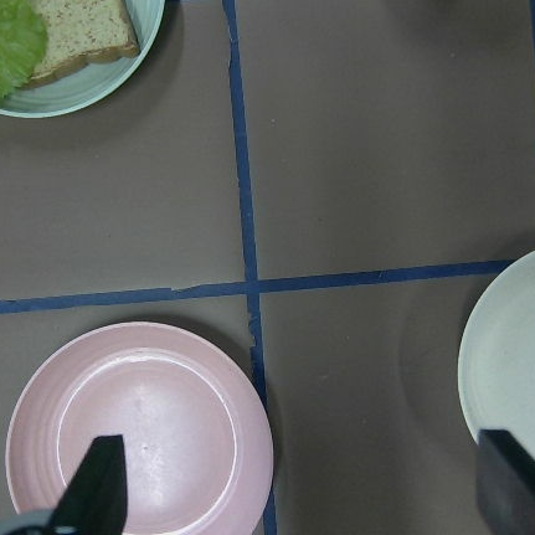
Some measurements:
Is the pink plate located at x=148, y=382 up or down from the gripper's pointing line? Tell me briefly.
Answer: You'd move down.
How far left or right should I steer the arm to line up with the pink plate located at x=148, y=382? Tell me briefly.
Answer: About 98 mm left.
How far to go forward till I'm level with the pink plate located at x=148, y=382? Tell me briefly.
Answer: Approx. 289 mm.
